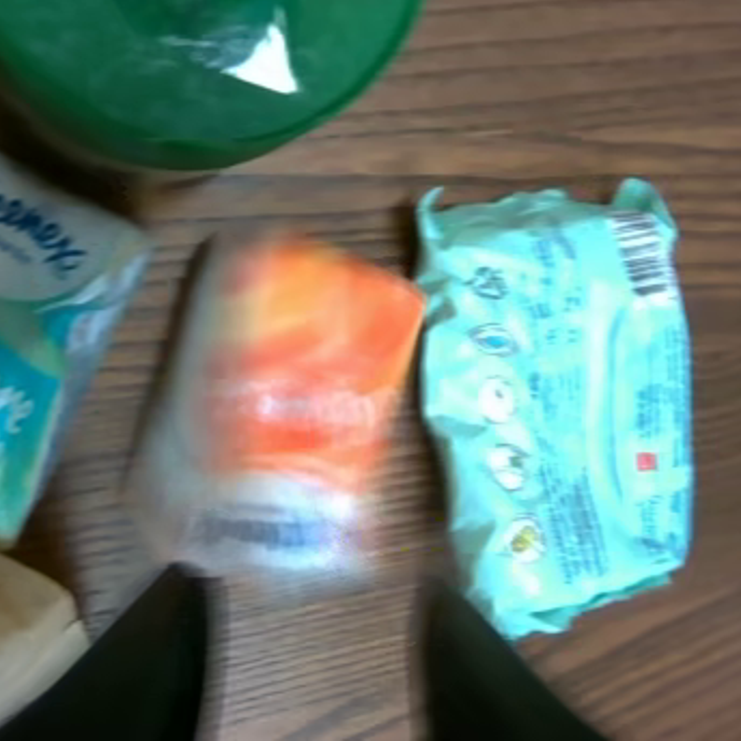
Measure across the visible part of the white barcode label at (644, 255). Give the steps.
Real size ~ 2.4 cm
Edges: (630, 212), (657, 294)
Apparent size = sqrt((657 - 630)**2 + (294 - 212)**2) = 86 px
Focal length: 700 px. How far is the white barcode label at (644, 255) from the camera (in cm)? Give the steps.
Distance = focal length * real size / apparent size = 700 * 2.4 / 86 = 19.5 cm
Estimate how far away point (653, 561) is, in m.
0.194
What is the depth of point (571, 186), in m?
0.205
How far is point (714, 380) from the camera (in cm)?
23.5
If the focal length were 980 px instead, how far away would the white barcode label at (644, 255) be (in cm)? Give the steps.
Distance = focal length * real size / apparent size = 980 * 2.4 / 86 = 27.3 cm
